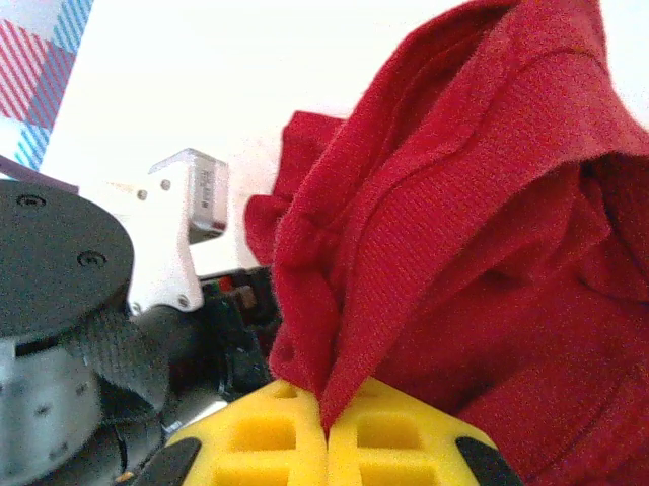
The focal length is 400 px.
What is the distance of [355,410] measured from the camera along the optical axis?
0.237 ft

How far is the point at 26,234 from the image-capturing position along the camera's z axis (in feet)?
0.310

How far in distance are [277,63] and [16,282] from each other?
0.255m

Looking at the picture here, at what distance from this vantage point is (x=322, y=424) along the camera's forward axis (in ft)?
0.222

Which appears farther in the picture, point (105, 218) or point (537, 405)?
point (537, 405)

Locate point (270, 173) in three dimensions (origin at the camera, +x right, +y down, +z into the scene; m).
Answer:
(-0.036, -0.052, 0.294)

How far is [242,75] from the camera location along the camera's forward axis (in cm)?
30.3

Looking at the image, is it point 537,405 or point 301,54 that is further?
point 301,54

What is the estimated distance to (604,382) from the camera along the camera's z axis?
144mm

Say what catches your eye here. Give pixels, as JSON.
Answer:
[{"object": "t-shirt", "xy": [456, 203]}]

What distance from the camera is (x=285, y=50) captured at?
0.954 feet

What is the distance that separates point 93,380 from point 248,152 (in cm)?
23.0

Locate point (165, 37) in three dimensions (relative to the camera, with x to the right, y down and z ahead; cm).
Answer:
(-12.9, -17.3, 33.1)

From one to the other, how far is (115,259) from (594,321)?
16.3 cm

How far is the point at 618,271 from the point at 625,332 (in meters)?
0.025

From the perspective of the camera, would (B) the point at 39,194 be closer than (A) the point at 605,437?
Yes

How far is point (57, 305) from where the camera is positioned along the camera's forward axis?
0.083 metres

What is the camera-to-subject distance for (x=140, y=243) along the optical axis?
0.187 meters
